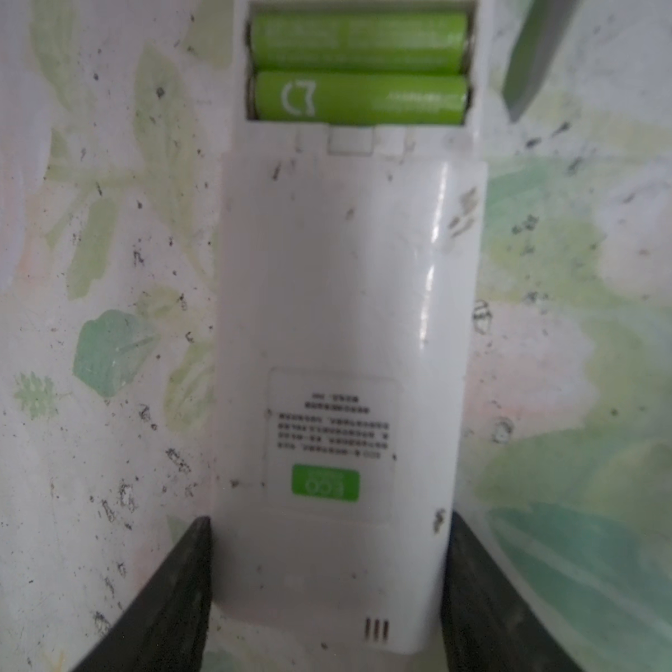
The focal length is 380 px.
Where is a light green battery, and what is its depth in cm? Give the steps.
Location: (297, 40)
Edges: (250, 42), (467, 42)
Size in the image = 467 - 250 = 217 px
Physical size ~ 4.4 cm
Distance from the camera = focal length * physical size / size in the image = 380 * 4.4 / 217 = 7.7 cm
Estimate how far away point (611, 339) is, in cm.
7.8
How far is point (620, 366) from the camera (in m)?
0.078
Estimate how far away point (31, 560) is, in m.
0.196
